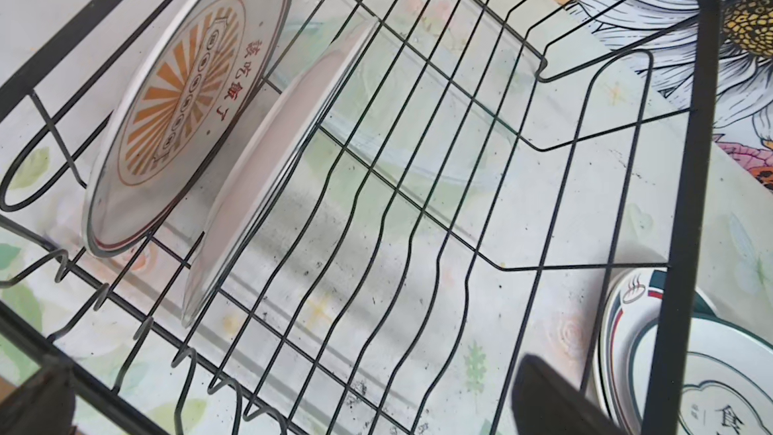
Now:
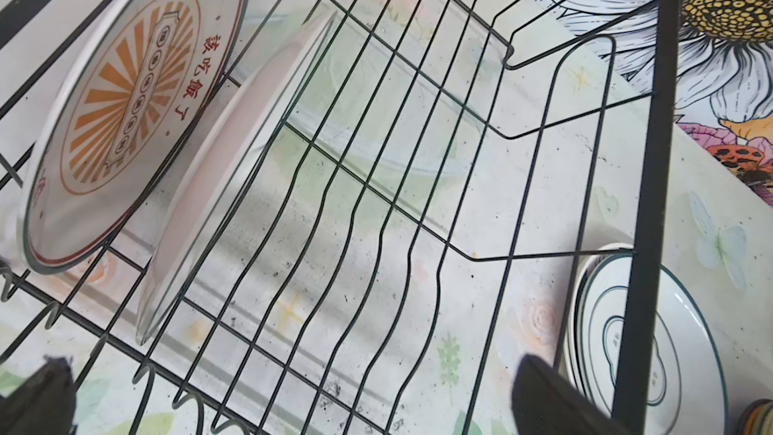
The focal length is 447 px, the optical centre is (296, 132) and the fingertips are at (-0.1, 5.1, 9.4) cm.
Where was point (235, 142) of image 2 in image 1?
[285, 140]
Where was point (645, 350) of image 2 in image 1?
[677, 371]
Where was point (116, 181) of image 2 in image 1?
[161, 175]
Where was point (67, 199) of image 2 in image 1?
[120, 188]
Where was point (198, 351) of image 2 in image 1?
[232, 342]
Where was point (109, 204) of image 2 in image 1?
[152, 198]
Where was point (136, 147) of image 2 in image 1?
[180, 144]
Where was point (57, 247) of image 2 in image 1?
[110, 233]
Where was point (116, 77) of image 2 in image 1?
[170, 76]
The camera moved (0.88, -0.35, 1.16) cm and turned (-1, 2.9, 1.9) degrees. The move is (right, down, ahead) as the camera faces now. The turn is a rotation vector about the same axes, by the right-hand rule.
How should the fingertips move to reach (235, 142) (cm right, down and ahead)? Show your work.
In image 1: (285, 140)
Lens distortion: small
Without the rotation = (285, 140) rotated by (1, -2.9, -1.9) degrees = (262, 133)
Shift in x = 262 - 235 = 27 px
Pixels from centre = 262 - 296 = -34 px
Depth = (focal length × move right - pixels from centre × move ahead) / shift = (447 × 0.88 - (-34) × 1.16) / 27 = (393.36 - (-39.44)) / 27 = 432.8 / 27 = 16.0 cm
Right of the camera = (x - centre x) × depth / focal length = (235 - 296) × 16.0 / 447 = -2.2 cm
Down from the camera = (y - centre y) × depth / focal length = (142 - 132) × 16.0 / 447 = 0.4 cm
Offset = (right, down, depth) - fingertips = (-2.2, 0.4, 16.0) - (-0.1, 5.1, 9.4) = (-2.1, -4.7, 6.6) cm
Between the fingers? no
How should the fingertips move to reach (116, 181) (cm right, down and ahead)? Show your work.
In image 1: (161, 175)
Lens distortion: small
Without the rotation = (161, 175) rotated by (1, -2.9, -1.9) degrees = (138, 173)
Shift in x = 138 - 116 = 22 px
Pixels from centre = 138 - 296 = -158 px
Depth = (focal length × move right - pixels from centre × move ahead) / shift = (447 × 0.88 - (-158) × 1.16) / 22 = (393.36 - (-183.28)) / 22 = 576.64 / 22 = 26.2 cm
Right of the camera ≈ -10.5 cm
Down from the camera ≈ 2.7 cm
Offset = (right, down, depth) - fingertips = (-10.5, 2.7, 26.2) - (-0.1, 5.1, 9.4) = (-10.4, -2.4, 16.8) cm
Between the fingers? no
